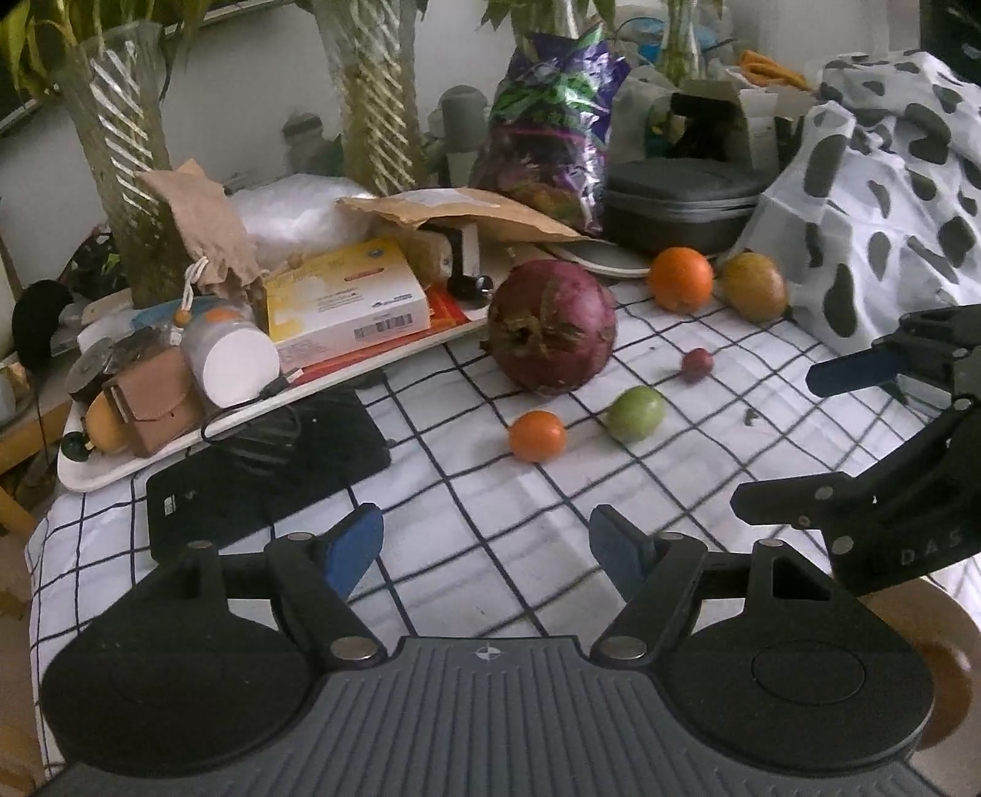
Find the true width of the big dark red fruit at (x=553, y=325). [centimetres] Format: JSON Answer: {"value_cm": 7.2}
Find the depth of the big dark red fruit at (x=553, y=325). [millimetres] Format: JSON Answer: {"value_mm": 225}
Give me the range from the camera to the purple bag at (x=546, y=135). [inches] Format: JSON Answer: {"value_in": 13.4}
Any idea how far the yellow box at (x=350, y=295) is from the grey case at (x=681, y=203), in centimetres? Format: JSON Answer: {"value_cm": 27.2}
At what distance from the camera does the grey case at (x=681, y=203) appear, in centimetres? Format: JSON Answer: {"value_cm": 32.5}
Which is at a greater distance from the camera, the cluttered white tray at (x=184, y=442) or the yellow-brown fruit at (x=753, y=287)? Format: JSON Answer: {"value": "yellow-brown fruit"}
